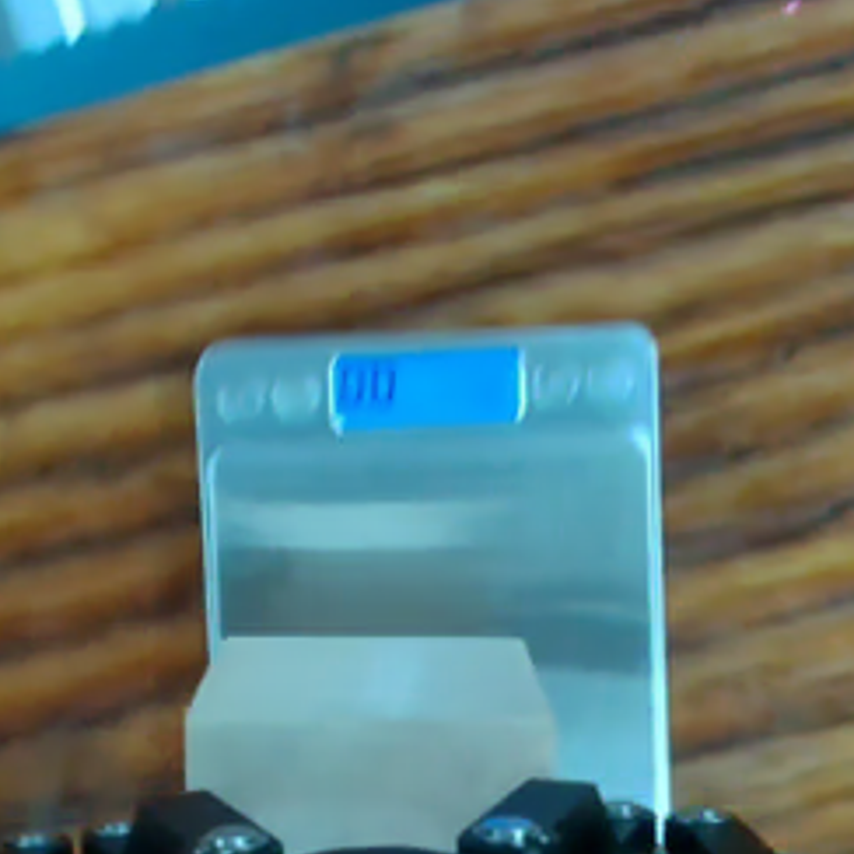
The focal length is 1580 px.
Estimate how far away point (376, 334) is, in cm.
37.0
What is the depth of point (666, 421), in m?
0.374
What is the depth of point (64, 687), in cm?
37.6
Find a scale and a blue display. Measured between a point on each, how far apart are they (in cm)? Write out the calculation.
Scale: pixel (425, 460), depth ≈ 36.1 cm
Blue display: pixel (432, 386), depth ≈ 36.0 cm
Difference across the image ≈ 1.7 cm
Depth difference = 36.1 − 36.0 = 0.1 cm
Total distance = √(difference across the image² + depth difference²) = √(1.7² + 0.1²) = 1.7 cm
